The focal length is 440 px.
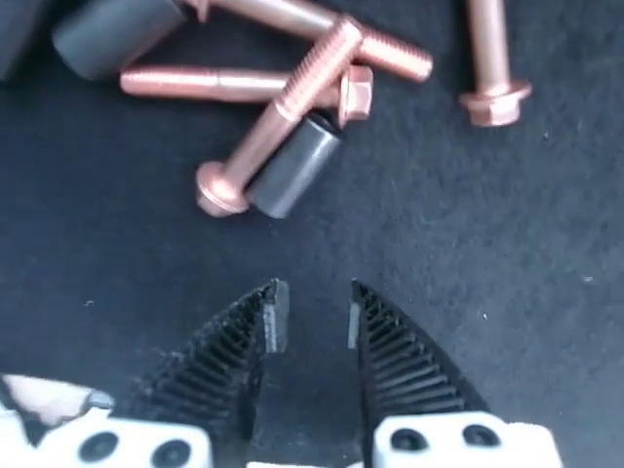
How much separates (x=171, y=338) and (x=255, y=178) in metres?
0.100

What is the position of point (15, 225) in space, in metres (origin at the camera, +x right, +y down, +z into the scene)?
(-0.128, -0.001, 0.194)

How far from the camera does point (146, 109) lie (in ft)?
0.556

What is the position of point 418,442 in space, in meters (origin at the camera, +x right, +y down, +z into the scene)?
(0.020, 0.038, 0.078)

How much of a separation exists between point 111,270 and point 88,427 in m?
0.136

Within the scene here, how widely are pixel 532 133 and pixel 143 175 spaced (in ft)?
0.493

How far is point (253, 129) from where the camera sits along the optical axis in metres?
0.161

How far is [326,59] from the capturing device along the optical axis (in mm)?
146

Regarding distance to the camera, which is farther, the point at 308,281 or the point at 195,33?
the point at 308,281

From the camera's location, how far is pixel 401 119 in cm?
16.2

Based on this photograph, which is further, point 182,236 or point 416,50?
point 182,236

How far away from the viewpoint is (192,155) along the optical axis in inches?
6.91

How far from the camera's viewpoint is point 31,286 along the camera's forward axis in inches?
8.21

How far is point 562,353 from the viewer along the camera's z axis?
20.6 centimetres

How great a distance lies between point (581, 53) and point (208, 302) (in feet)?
0.581

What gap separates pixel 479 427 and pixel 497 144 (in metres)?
0.114

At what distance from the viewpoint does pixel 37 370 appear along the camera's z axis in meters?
0.234

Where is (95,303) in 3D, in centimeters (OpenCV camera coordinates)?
(-10.1, 3.7, 21.2)

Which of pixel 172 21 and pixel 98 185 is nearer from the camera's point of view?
pixel 172 21

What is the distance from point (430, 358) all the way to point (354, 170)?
0.089 m

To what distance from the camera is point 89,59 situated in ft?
0.482
